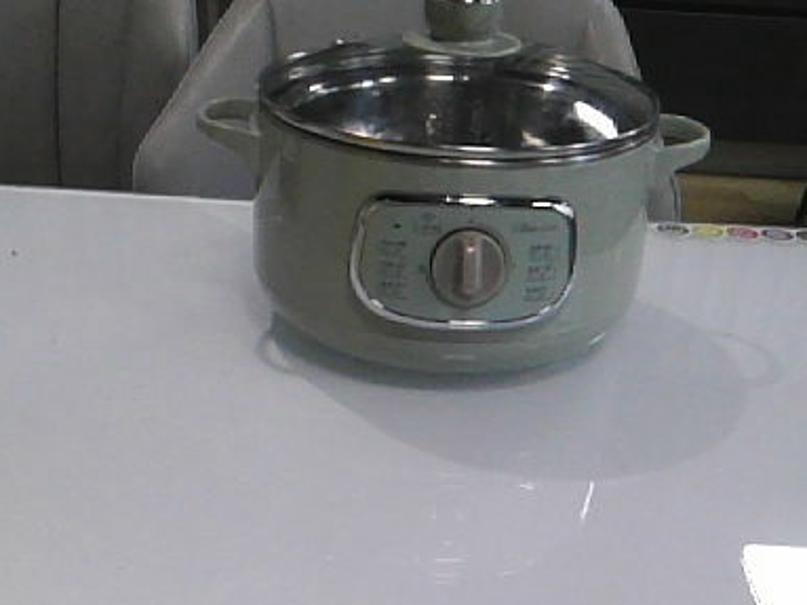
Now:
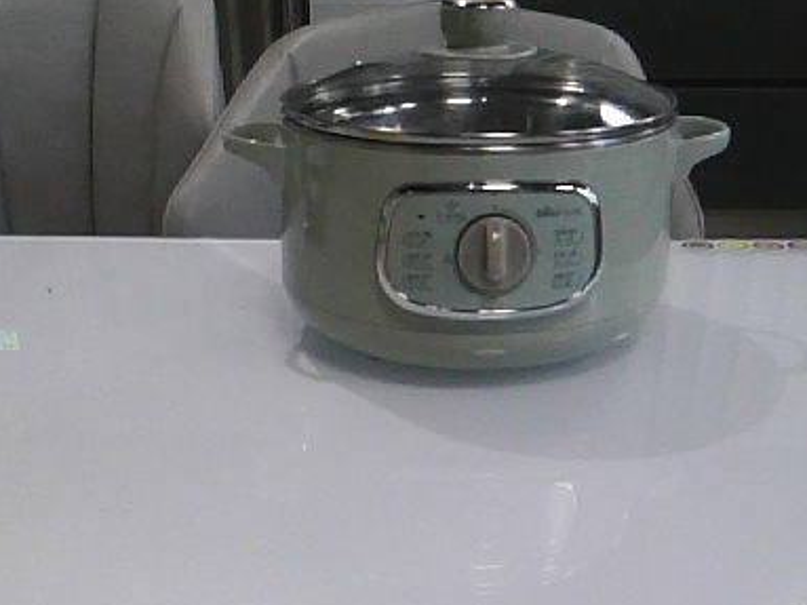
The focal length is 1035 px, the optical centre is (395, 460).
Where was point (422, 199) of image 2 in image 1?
[398, 208]
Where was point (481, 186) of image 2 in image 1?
[458, 199]
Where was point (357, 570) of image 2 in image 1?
[320, 598]
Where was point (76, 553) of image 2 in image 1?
[43, 569]
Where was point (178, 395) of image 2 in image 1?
[146, 386]
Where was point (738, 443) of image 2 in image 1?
[698, 465]
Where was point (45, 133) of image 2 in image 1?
[8, 48]
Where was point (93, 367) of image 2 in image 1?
[60, 350]
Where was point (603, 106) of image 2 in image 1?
[587, 105]
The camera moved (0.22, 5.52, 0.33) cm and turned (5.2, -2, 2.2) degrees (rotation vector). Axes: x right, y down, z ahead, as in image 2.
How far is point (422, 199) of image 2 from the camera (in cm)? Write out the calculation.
Same point in image 1: (398, 208)
Lens distortion: small
Without the rotation = (398, 208) rotated by (-5.2, 2, -2.2) degrees = (426, 305)
Parallax in y = 305 - 199 = 106 px
Pixels from centre = 305 - 460 = -155 px
Depth = (focal length · move down - pixels from centre · move ahead) / parallax = (1035 · 5.52 - (-155) · 0.33) / 106 = (5713.2 - (-51.15)) / 106 = 5764.35 / 106 = 54.4 cm
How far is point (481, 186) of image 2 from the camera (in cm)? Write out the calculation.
Same point in image 1: (458, 199)
Lens distortion: small
Without the rotation = (458, 199) rotated by (-5.2, 2, -2.2) degrees = (485, 294)
Parallax in y = 294 - 186 = 108 px
Pixels from centre = 294 - 460 = -166 px
Depth = (focal length · move down - pixels from centre · move ahead) / parallax = (1035 · 5.52 - (-166) · 0.33) / 108 = (5713.2 - (-54.78)) / 108 = 5767.98 / 108 = 53.4 cm
